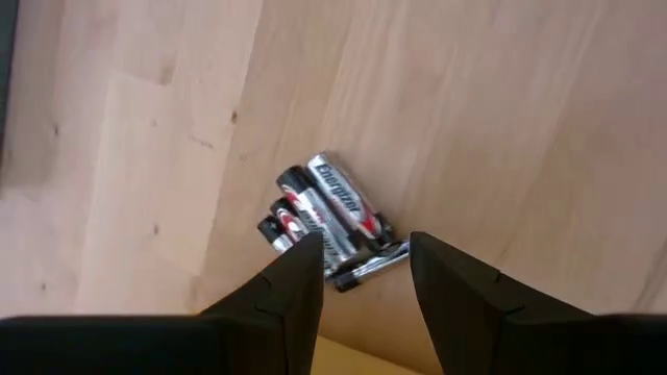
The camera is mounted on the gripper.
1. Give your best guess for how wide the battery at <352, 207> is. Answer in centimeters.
The real width of the battery at <352, 207> is roughly 1.3 centimeters.
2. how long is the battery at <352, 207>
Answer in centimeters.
Lengthwise, the battery at <352, 207> comes in at around 5.0 centimeters.
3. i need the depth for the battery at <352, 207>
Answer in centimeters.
In camera coordinates, the battery at <352, 207> has a depth of 14.7 centimeters.
